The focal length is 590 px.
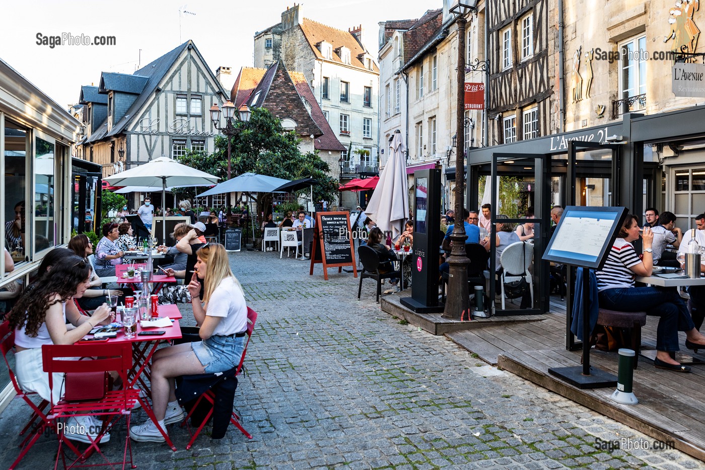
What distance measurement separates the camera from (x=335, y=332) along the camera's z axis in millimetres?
7551

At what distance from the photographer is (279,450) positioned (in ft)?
12.9

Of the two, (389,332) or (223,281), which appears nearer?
(223,281)

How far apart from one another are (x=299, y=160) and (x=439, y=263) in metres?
16.7

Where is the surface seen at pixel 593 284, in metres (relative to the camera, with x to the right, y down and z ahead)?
(2.14, 0.44, 5.23)

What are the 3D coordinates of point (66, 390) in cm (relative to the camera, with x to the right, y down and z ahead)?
(-176, 95, 362)

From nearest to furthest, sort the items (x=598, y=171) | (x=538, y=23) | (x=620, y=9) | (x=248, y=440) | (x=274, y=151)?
(x=248, y=440) < (x=598, y=171) < (x=620, y=9) < (x=538, y=23) < (x=274, y=151)

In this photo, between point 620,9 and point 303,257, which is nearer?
point 620,9

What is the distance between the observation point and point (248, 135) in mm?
24078

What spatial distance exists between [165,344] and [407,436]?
3.70 metres

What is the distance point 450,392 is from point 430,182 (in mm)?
3462

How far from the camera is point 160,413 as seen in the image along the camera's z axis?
157 inches

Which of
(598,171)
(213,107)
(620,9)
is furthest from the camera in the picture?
(213,107)

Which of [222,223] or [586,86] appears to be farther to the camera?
[222,223]

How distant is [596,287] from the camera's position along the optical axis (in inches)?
208

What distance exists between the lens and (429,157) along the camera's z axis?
79.8 ft

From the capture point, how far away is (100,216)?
55.1ft

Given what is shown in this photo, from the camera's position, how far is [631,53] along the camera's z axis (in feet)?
40.9

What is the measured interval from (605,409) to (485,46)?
16.4 meters

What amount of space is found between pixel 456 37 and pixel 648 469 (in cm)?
1898

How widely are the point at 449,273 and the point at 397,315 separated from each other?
1177mm

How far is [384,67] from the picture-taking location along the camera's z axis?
30.6 m

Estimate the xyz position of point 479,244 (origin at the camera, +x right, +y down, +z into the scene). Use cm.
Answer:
(173, 13, 805)
